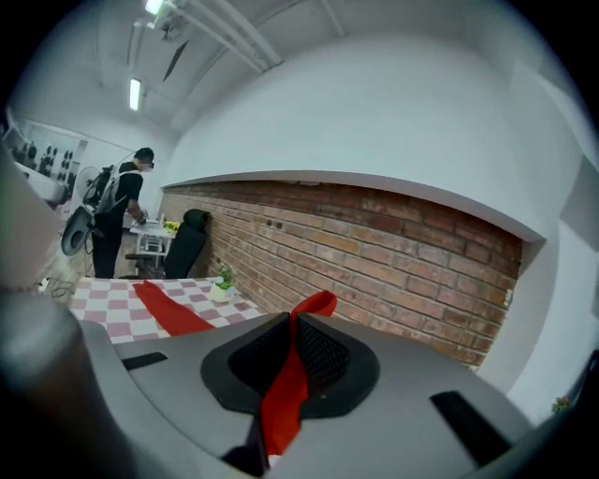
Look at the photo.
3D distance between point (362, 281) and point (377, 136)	0.51 m
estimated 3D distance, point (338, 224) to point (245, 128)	0.90 m
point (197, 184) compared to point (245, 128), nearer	Point (245, 128)
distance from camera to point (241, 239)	0.84 m
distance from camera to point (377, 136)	0.37 m
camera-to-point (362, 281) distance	0.48 m
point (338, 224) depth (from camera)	0.55 m
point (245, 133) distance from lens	0.76 m
